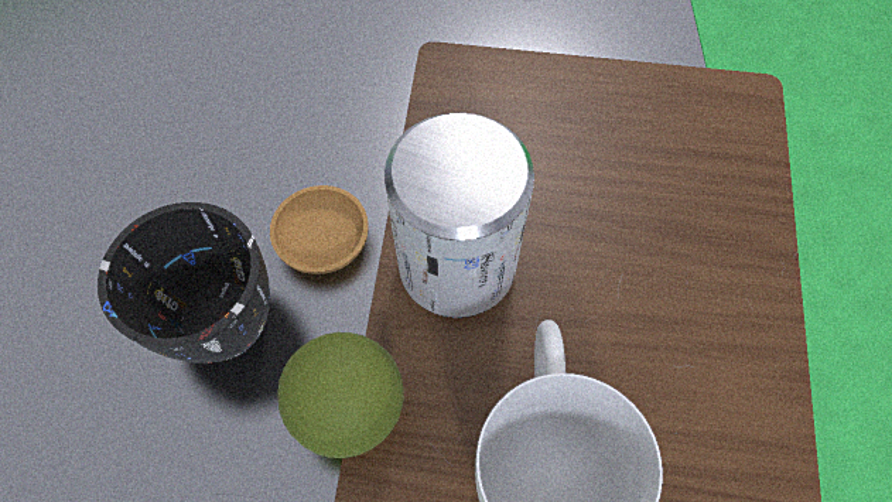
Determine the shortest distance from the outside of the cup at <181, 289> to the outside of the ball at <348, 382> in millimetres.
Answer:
28 mm
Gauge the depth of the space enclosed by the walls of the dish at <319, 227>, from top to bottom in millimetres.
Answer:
11 mm
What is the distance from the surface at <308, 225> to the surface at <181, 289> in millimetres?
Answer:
88 mm
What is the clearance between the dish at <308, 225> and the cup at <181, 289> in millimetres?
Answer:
17 mm
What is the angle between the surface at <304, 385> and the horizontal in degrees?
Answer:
25°
